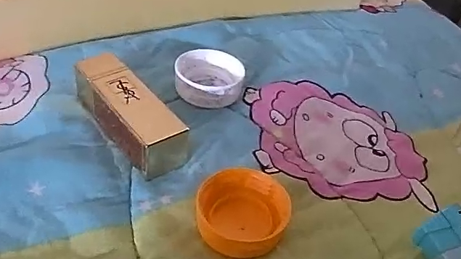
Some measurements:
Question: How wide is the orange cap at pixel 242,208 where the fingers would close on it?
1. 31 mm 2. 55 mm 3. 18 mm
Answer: 1

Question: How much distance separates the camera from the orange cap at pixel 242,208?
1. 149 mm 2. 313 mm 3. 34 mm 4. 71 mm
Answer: 1

